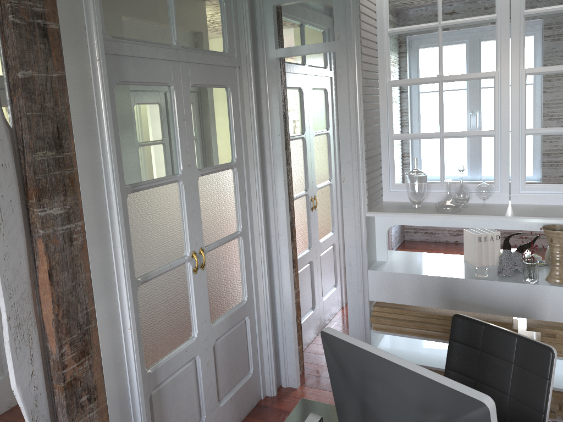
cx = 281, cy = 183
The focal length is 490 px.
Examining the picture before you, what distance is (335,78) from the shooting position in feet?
14.0

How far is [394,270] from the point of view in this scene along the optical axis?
2.83m

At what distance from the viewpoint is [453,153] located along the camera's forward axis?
2.89 m

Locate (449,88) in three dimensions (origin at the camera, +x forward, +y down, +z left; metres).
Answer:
(2.85, -0.56, -0.98)

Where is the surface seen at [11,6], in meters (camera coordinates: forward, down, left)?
(1.54, -0.56, 0.86)

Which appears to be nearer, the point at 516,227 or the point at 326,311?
the point at 516,227

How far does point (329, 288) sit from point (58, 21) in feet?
10.4

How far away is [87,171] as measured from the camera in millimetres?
1812

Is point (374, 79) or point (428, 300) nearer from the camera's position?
point (428, 300)

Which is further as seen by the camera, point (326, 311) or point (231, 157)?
point (326, 311)

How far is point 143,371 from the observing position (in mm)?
2150

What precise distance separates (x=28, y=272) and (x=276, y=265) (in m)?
1.70

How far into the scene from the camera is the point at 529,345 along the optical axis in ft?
5.88

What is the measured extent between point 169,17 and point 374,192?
1.51 meters

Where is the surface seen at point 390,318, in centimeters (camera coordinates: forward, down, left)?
(283, 79, -64)

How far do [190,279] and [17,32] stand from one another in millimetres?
1382

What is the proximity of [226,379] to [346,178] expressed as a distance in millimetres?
1341

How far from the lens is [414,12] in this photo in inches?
113

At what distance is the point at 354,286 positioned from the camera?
2.92 m

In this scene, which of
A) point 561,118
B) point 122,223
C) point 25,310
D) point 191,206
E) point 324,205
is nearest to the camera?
point 25,310

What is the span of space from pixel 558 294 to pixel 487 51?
1.35 m

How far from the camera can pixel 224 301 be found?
9.05 feet

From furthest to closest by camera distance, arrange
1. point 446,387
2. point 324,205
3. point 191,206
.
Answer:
point 324,205 > point 191,206 > point 446,387
